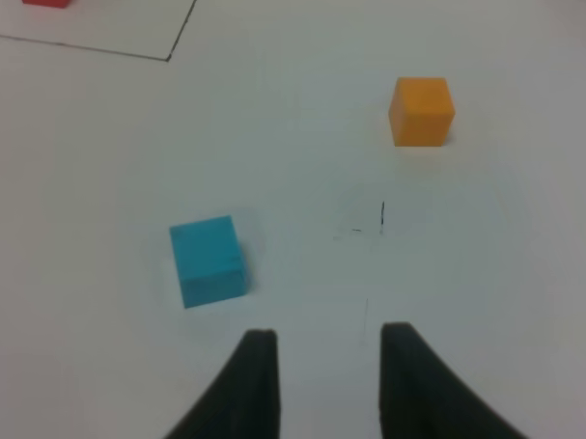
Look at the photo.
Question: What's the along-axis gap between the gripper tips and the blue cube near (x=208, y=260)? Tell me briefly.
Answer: The approach depth from the fingertips to the blue cube near (x=208, y=260) is about 8.8in.

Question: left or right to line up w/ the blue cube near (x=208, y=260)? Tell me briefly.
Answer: To reach the blue cube near (x=208, y=260), the hand has to go left.

